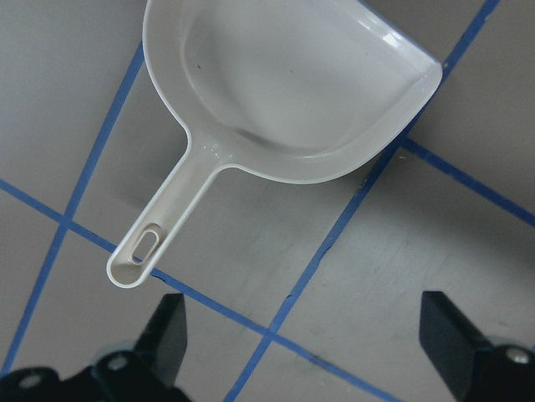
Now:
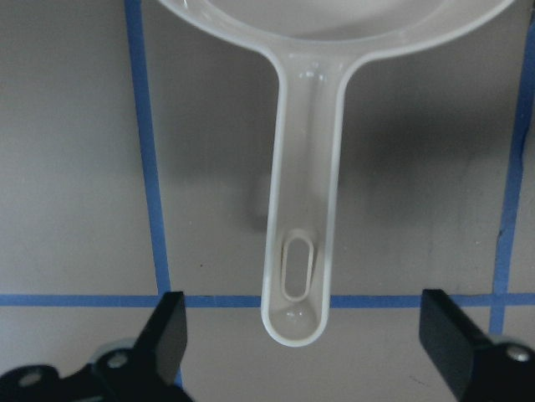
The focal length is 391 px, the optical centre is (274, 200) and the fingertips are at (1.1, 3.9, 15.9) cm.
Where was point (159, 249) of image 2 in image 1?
[79, 188]
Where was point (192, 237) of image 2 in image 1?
[106, 194]
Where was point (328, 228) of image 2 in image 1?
[169, 235]
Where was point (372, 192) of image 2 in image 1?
[228, 231]
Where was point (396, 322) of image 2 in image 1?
[205, 315]
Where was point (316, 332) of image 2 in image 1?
[132, 284]
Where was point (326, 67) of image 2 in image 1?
[222, 151]
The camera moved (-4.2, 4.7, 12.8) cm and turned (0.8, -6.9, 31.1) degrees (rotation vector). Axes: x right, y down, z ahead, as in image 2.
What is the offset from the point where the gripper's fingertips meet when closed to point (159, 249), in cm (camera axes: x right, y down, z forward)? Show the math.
Match in image 1: (79, 188)
Lens distortion: small
Without the rotation = (79, 188) rotated by (-0.8, 6.9, -31.1) degrees = (154, 279)
Disparity in y = 279 - 249 = 30 px
Pixels from centre = 279 - 200 = 79 px
Depth = (focal length * move down - pixels from centre * move ahead) / disparity = (391 * 4.7 - 79 * 12.8) / 30 = (1837.7 - 1011.2) / 30 = 826.5 / 30 = 27.6 cm
Right of the camera = (x - centre x) * depth / focal length = (159 - 274) * 27.6 / 391 = -8.1 cm
Down from the camera = (y - centre y) * depth / focal length = (249 - 200) * 27.6 / 391 = 3.5 cm
From the fingertips = (right, down, depth) - fingertips = (-8.1, 3.5, 27.6) - (1.1, 3.9, 15.9) = (-9.2, -0.4, 11.7) cm
Would closing now pinch that exact spot? no
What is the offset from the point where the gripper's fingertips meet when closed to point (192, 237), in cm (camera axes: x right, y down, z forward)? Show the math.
Match in image 1: (106, 194)
Lens distortion: small
Without the rotation = (106, 194) rotated by (-0.8, 6.9, -31.1) degrees = (178, 271)
Disparity in y = 271 - 237 = 34 px
Pixels from centre = 271 - 200 = 71 px
Depth = (focal length * move down - pixels from centre * move ahead) / disparity = (391 * 4.7 - 71 * 12.8) / 34 = (1837.7 - 908.8) / 34 = 928.9 / 34 = 27.3 cm
Right of the camera = (x - centre x) * depth / focal length = (192 - 274) * 27.3 / 391 = -5.7 cm
Down from the camera = (y - centre y) * depth / focal length = (237 - 200) * 27.3 / 391 = 2.6 cm
From the fingertips = (right, down, depth) - fingertips = (-5.7, 2.6, 27.3) - (1.1, 3.9, 15.9) = (-6.8, -1.3, 11.4) cm
Would closing now pinch that exact spot? no
